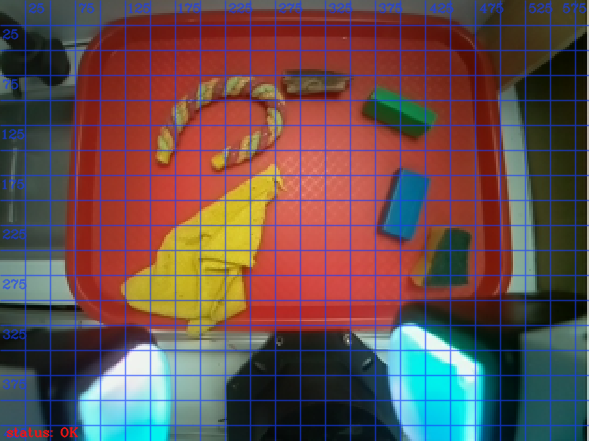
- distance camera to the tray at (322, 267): 11.1 inches
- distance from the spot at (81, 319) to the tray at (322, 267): 9.3 inches
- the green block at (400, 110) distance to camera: 10.6 inches
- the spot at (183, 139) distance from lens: 11.4 inches
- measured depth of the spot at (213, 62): 11.7 inches
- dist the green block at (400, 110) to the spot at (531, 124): 5.9 inches
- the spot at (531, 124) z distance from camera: 11.3 inches
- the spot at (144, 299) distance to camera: 10.7 inches
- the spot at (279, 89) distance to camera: 11.5 inches
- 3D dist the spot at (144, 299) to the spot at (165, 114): 7.0 inches
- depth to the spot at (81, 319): 11.1 inches
